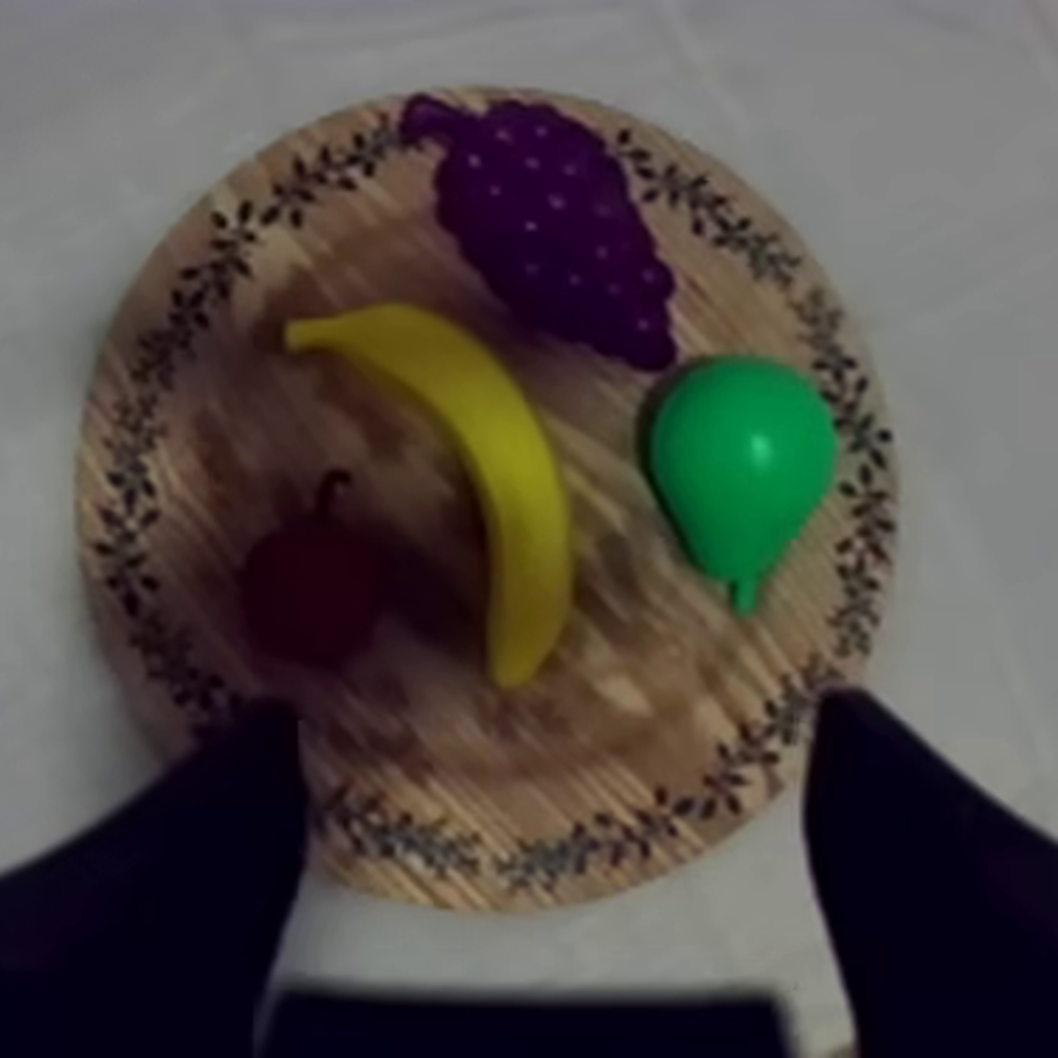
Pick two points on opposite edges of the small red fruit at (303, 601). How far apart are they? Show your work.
Physical size ~ 5.1 cm
Opposite edges: (258, 647), (368, 537)
Apparent size = sqrt((368 - 258)**2 + (647 - 537)**2) = 156 px
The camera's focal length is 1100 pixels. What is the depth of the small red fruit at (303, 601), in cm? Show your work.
Depth = focal length * physical size / apparent size = 1100 * 5.1 / 156 = 36.0 cm
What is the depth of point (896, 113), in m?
0.449
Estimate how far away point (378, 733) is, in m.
0.373
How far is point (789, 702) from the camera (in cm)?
40.7
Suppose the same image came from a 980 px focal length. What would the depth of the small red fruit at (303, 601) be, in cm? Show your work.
Depth = focal length * physical size / apparent size = 980 * 5.1 / 156 = 32.0 cm
